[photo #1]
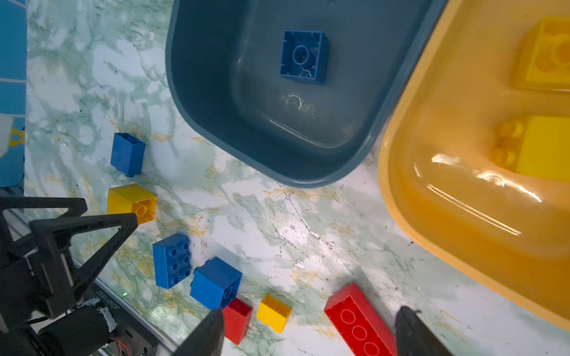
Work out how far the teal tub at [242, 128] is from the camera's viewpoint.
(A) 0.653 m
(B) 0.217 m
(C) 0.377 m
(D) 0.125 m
B

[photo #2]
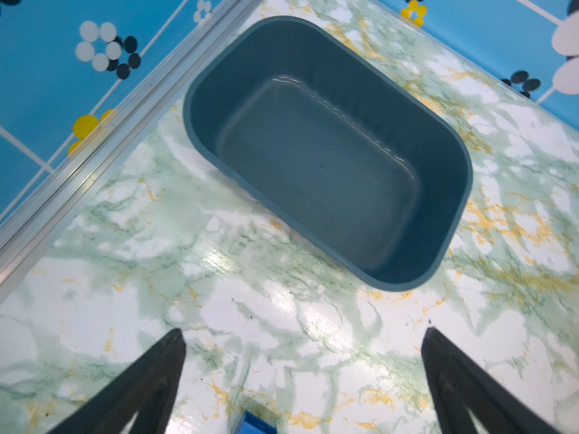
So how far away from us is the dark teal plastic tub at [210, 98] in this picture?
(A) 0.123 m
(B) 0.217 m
B

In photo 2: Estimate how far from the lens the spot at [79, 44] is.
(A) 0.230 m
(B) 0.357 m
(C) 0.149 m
A

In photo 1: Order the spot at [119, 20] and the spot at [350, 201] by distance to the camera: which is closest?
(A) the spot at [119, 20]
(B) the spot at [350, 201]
B

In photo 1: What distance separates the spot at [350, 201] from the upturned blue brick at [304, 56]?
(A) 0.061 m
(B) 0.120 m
B

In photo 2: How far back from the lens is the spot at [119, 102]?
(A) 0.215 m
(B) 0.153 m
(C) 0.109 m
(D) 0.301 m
D

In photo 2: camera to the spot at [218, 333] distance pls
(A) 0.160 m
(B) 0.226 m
B

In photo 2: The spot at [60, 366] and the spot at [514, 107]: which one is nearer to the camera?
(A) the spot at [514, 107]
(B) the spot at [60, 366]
B

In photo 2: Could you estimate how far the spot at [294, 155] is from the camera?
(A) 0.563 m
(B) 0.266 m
B

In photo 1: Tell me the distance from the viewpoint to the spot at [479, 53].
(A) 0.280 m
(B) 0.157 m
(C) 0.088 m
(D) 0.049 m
B

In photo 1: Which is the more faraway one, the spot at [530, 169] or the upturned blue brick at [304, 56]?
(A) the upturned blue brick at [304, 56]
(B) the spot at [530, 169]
A

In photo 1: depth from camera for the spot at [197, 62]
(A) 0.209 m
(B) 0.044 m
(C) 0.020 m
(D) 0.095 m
A

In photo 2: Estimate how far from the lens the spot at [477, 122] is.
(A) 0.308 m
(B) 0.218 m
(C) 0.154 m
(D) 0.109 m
A

